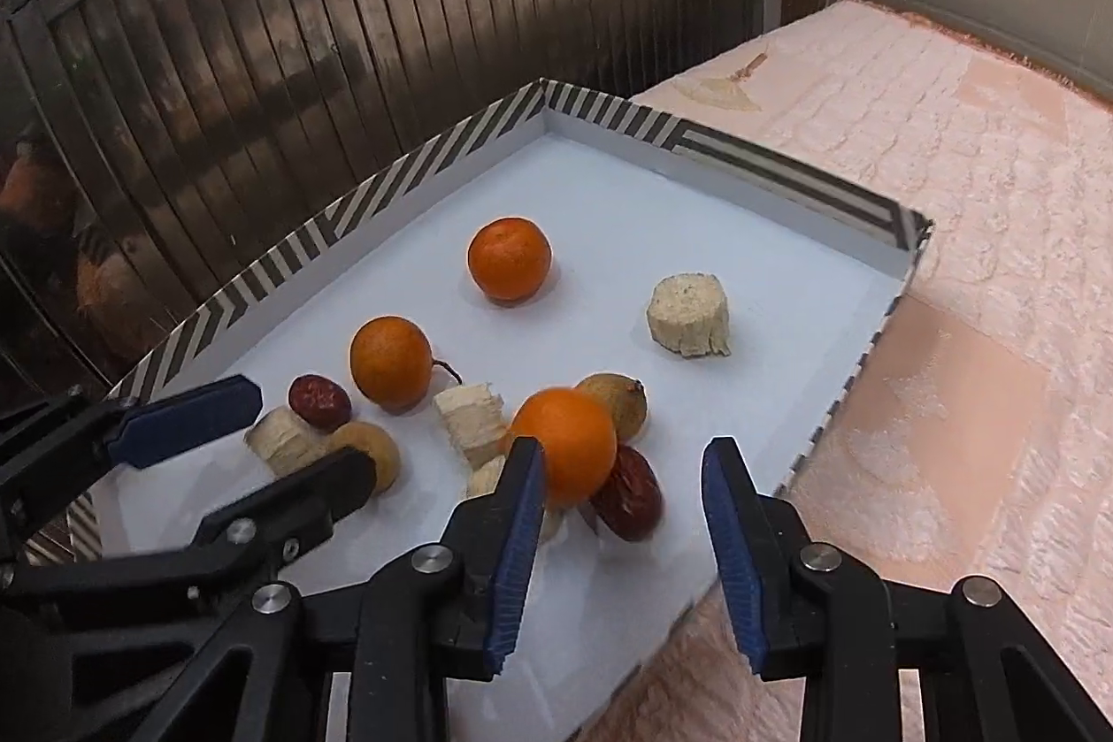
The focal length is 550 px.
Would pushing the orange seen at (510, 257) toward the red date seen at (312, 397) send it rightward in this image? no
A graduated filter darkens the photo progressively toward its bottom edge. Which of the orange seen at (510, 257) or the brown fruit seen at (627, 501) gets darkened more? the brown fruit
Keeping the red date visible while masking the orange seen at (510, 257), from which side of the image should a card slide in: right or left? right
